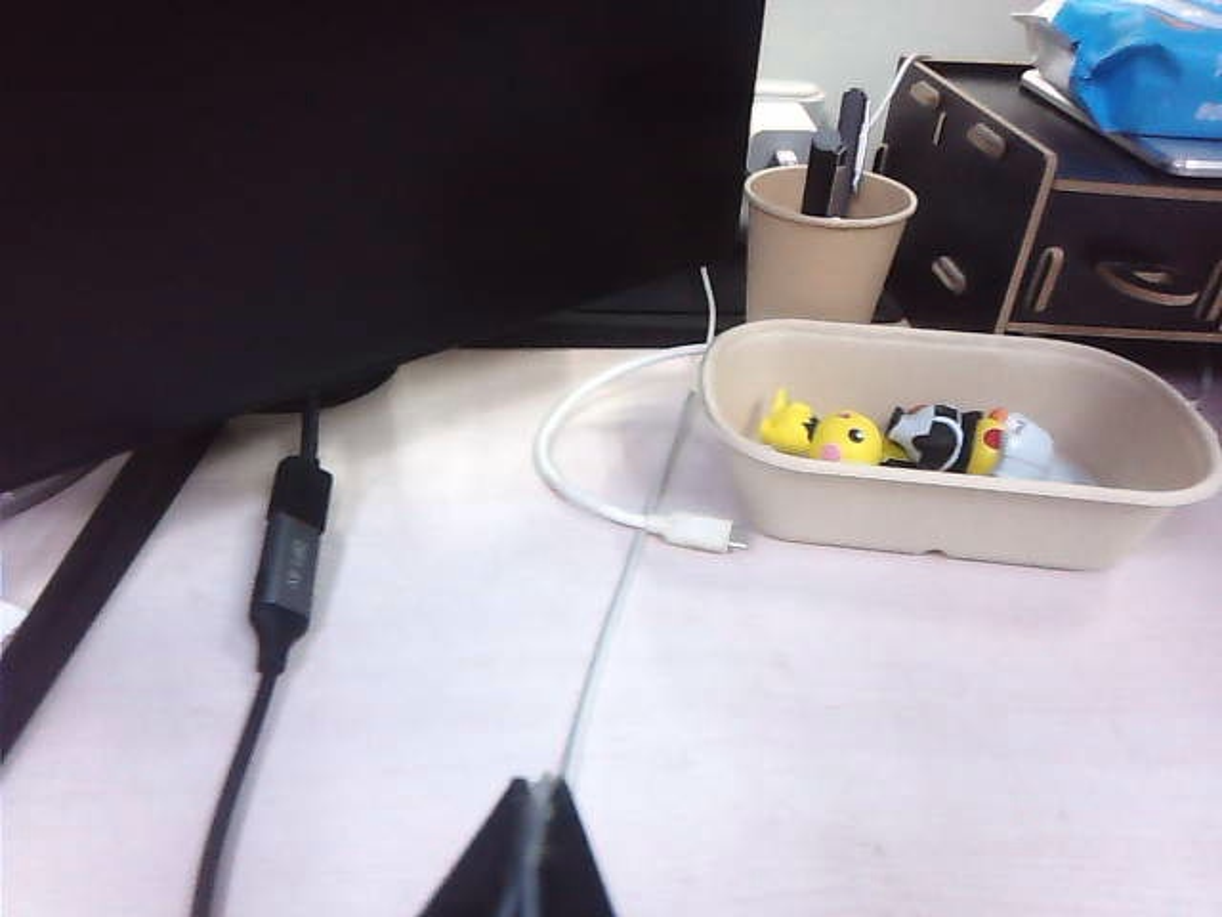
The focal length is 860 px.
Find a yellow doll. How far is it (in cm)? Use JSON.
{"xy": [827, 436], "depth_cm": 34.4}
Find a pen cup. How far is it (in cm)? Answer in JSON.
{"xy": [823, 239], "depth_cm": 36.5}
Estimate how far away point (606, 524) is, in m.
0.337
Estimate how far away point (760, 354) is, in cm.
37.3
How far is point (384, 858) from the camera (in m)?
0.225
